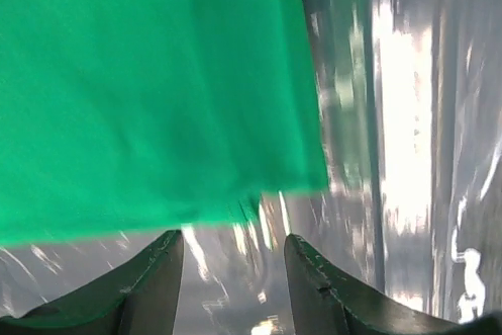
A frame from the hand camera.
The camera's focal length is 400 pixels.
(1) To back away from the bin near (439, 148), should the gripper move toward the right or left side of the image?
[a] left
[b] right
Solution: a
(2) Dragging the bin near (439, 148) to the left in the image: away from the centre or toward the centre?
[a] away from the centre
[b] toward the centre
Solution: b
